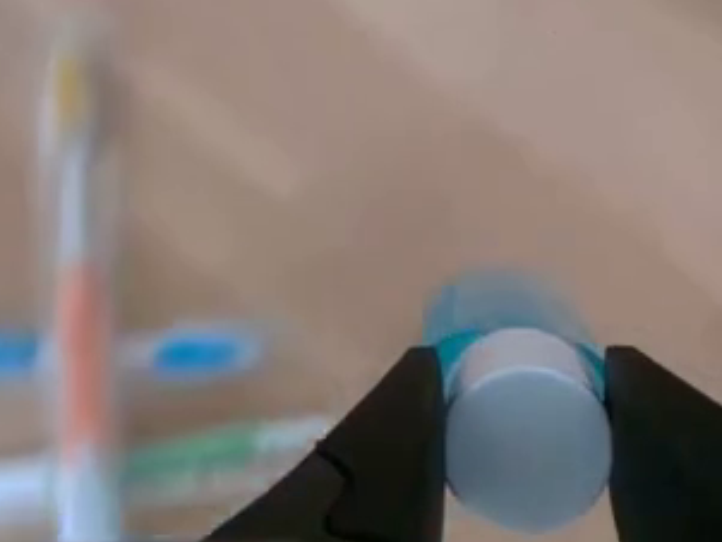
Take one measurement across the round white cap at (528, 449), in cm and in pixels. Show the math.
Actual span ≈ 2.6 cm
Edge pixels: (528, 329), (528, 531)
Span in pixels = 531 - 329 = 202 px
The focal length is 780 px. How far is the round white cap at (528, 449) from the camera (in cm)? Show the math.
Depth = focal length * actual span / span in pixels = 780 * 2.6 / 202 = 10.0 cm
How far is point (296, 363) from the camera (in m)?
0.24
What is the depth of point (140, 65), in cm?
23.5
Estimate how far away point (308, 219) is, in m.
0.24
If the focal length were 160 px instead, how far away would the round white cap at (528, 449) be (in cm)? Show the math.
Depth = focal length * actual span / span in pixels = 160 * 2.6 / 202 = 2.1 cm
